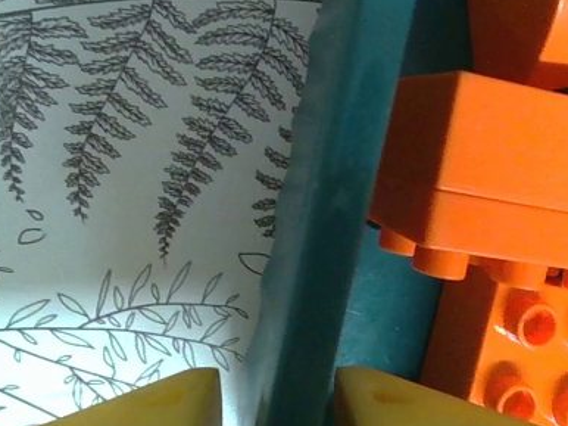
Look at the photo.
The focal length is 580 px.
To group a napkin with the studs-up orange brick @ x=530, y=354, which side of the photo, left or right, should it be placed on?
right
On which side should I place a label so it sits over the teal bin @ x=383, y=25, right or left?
right
